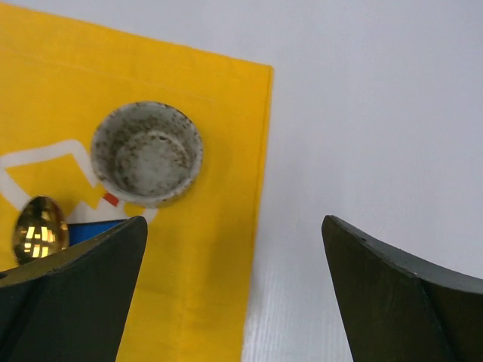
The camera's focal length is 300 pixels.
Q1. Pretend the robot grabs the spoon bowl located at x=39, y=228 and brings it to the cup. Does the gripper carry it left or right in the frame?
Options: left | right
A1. right

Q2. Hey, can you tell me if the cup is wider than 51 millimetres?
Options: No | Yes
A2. Yes

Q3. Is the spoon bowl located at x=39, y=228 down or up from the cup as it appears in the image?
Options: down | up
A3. down

